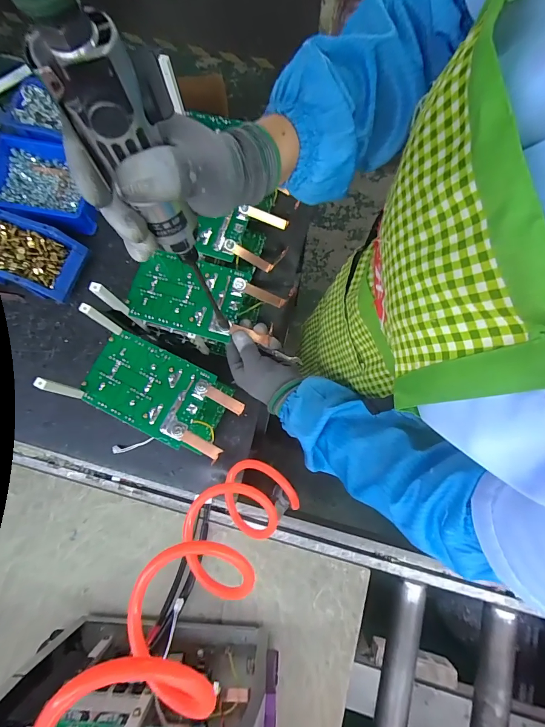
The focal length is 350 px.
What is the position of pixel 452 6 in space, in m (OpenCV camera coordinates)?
(0.121, -0.239, 0.235)

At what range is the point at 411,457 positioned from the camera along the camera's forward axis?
1.082 feet

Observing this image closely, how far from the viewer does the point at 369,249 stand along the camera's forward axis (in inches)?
17.34

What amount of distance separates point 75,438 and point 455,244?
0.637m

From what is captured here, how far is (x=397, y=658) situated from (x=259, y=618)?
0.234 metres

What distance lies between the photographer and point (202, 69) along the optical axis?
163.6 cm

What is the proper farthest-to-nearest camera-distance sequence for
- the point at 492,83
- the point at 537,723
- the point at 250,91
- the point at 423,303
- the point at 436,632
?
the point at 250,91 → the point at 436,632 → the point at 537,723 → the point at 423,303 → the point at 492,83

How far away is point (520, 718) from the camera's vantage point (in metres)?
0.692

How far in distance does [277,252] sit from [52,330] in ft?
1.444

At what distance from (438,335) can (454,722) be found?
90.1cm

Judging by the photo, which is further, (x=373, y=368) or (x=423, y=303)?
(x=373, y=368)

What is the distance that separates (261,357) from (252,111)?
171.7 cm

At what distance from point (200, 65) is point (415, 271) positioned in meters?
2.008

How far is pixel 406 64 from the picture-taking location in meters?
0.250

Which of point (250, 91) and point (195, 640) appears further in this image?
point (250, 91)

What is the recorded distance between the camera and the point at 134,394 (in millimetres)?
484

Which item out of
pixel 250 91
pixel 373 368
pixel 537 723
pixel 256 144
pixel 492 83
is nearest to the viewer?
pixel 492 83

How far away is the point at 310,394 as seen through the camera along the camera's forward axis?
434 mm

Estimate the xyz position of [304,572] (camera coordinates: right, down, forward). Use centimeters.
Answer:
(5.2, 33.5, 56.1)

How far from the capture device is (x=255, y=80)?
162.6cm

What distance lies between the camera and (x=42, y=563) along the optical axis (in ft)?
1.892

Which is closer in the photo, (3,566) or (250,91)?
(3,566)

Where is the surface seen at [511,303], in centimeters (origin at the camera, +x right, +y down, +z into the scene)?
(10.9, -2.7, 16.0)
